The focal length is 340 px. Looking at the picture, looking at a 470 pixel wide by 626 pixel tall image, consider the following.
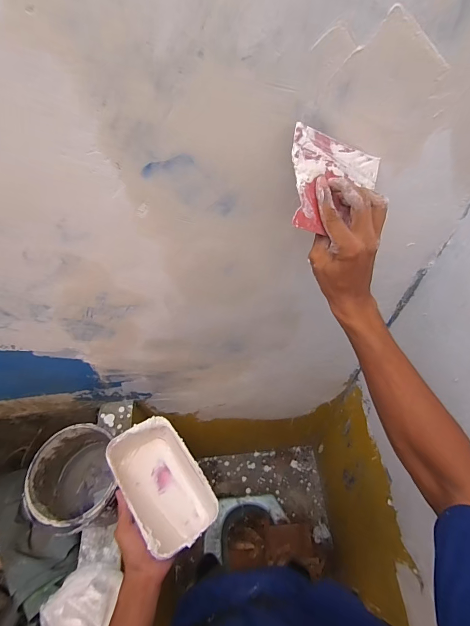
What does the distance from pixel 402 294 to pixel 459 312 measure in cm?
12.8

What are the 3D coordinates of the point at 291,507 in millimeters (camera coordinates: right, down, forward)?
(241, 832, 1440)

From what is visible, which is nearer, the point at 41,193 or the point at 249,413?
the point at 41,193

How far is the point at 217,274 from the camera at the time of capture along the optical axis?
0.567m

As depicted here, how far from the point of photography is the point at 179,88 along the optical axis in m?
0.329

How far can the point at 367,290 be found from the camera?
15.92 inches

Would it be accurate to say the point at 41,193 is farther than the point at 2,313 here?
No

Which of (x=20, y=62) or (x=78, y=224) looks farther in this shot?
(x=78, y=224)

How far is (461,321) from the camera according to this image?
1.698 ft

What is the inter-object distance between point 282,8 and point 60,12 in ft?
0.607

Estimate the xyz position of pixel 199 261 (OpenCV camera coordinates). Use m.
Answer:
(-0.057, -0.082, 0.537)

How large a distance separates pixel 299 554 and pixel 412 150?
1.439m

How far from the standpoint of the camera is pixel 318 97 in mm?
343

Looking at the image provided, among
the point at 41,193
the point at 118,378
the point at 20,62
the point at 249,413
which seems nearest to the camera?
the point at 20,62

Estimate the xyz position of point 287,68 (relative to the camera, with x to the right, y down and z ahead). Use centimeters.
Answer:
(5.0, -23.3, 32.0)

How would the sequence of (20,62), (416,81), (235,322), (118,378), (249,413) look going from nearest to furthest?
1. (20,62)
2. (416,81)
3. (235,322)
4. (118,378)
5. (249,413)

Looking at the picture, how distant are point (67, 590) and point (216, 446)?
932 millimetres

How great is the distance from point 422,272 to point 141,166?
49.3 centimetres

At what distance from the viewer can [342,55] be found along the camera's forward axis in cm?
31.5

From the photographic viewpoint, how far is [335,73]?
327 millimetres

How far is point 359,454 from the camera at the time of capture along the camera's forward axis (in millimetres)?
1021

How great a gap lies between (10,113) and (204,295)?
1.188ft

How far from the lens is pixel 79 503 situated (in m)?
0.777
